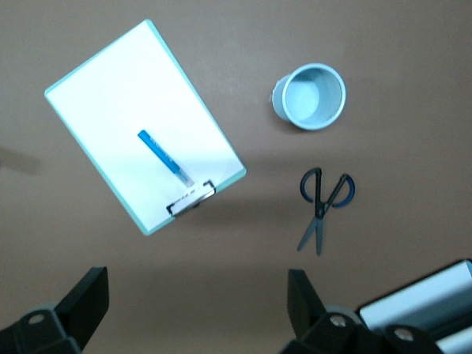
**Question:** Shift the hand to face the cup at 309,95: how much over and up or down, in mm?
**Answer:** right: 164 millimetres / up: 137 millimetres

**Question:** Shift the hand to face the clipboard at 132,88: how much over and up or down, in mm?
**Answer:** left: 137 millimetres / up: 149 millimetres

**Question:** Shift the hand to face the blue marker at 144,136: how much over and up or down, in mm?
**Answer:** left: 117 millimetres / up: 68 millimetres

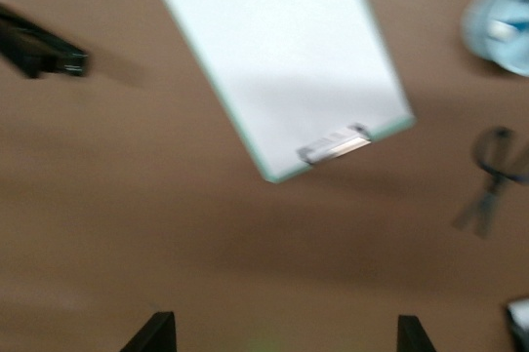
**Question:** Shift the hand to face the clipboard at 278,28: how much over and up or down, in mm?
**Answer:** left: 32 millimetres / up: 223 millimetres

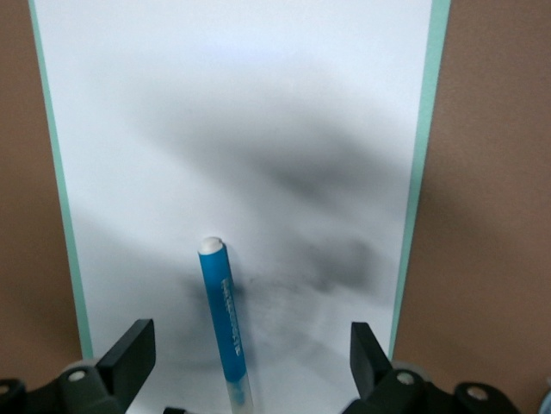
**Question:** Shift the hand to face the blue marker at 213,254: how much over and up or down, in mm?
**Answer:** left: 27 millimetres / up: 28 millimetres

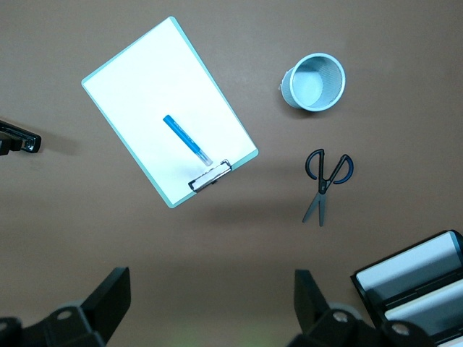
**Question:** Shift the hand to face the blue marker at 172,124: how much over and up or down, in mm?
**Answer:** left: 104 millimetres / up: 112 millimetres

